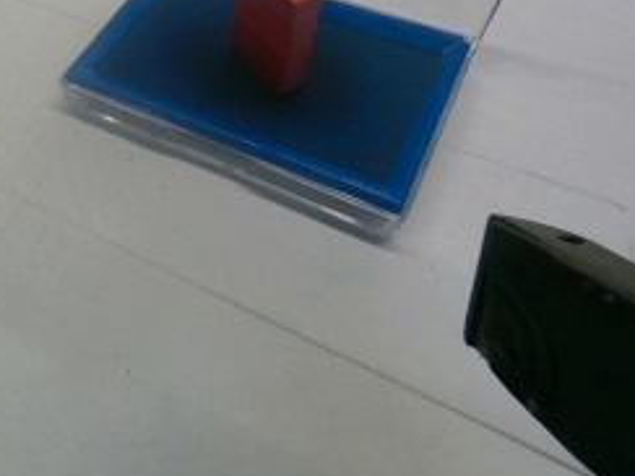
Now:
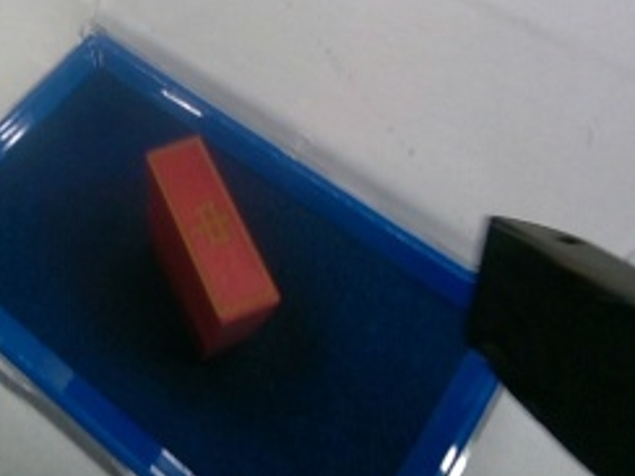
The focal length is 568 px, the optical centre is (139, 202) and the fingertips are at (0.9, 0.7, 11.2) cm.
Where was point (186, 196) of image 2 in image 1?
out of view
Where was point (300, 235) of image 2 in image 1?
[323, 33]
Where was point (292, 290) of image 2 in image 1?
[324, 59]
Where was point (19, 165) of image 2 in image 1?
[140, 26]
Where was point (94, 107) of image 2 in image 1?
out of view
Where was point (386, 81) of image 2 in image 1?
out of view
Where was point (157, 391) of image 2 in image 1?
[261, 116]
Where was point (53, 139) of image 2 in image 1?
[156, 10]
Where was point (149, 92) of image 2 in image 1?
out of view
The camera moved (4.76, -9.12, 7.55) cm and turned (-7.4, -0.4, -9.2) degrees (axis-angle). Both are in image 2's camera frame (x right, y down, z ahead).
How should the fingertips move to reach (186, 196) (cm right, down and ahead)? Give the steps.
Match in image 1: out of view, so can't triangulate
Depth by eye ~ 9.8 cm
Right of the camera = (x - centre x) * depth / focal length = (186 - 139) * 9.8 / 568 = 0.8 cm
Down from the camera = (y - centre y) * depth / focal length = (196 - 202) * 9.8 / 568 = -0.1 cm
From the fingertips = (right, down, depth) - fingertips = (0.8, -0.1, 9.8) - (0.9, 0.7, 11.2) = (-0.1, -0.8, -1.4) cm
If I closed now, would that point be between the fingertips? maybe
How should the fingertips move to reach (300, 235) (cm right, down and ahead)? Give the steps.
Match in image 1: (323, 33)
Lens distortion: small
With the camera's turn undone = (323, 33) rotated by (7.4, 0.4, 9.2) degrees = (368, -16)
Parallax in y = -16 - 235 = -251 px
Pixels from centre = -16 - 202 = -218 px
Depth = (focal length * move down - pixels from centre * move ahead) / parallax = (568 * (-9.12) - (-218) * 7.55) / (-251) = (-5180.16 - (-1645.9)) / (-251) = -3534.26 / (-251) = 14.1 cm
Right of the camera = (x - centre x) * depth / focal length = (300 - 139) * 14.1 / 568 = 4.0 cm
Down from the camera = (y - centre y) * depth / focal length = (235 - 202) * 14.1 / 568 = 0.8 cm
From the fingertips = (right, down, depth) - fingertips = (4.0, 0.8, 14.1) - (0.9, 0.7, 11.2) = (3.1, 0.1, 2.9) cm
If I closed now, would that point be between the fingertips? no
